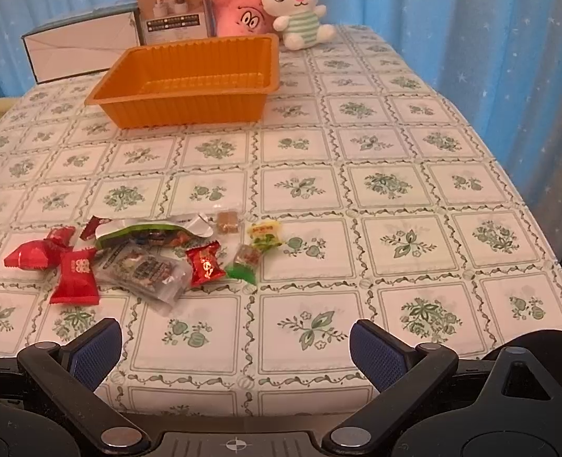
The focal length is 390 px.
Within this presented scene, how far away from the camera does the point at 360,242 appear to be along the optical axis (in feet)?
1.23

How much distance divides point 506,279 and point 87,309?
397 mm

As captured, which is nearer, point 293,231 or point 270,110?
point 293,231

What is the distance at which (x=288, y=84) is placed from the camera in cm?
62.5

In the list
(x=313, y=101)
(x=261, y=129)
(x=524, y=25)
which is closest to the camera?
(x=261, y=129)

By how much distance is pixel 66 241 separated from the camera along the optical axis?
376 millimetres

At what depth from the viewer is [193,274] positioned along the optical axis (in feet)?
1.12

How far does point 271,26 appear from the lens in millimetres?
751

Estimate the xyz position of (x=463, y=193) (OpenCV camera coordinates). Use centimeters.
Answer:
(21.4, -4.0, 42.2)

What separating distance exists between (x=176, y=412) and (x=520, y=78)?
3.833 feet

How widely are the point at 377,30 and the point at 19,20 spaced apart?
120.9cm

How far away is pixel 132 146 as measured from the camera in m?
0.51

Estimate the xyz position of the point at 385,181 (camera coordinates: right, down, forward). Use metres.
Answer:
(0.121, -0.053, 0.440)

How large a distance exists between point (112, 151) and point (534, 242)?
54.8cm

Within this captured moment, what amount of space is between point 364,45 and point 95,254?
2.268ft

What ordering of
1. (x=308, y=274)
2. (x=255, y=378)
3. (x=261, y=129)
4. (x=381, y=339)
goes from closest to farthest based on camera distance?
(x=381, y=339) → (x=255, y=378) → (x=308, y=274) → (x=261, y=129)

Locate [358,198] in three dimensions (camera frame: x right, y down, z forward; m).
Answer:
(0.085, -0.033, 0.420)

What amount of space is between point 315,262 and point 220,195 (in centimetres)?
13.8

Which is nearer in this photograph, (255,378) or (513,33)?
(255,378)

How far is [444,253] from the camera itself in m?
0.36

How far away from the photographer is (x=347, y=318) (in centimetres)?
31.6

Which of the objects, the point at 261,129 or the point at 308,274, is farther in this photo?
the point at 261,129

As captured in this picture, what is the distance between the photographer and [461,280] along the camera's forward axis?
336 millimetres
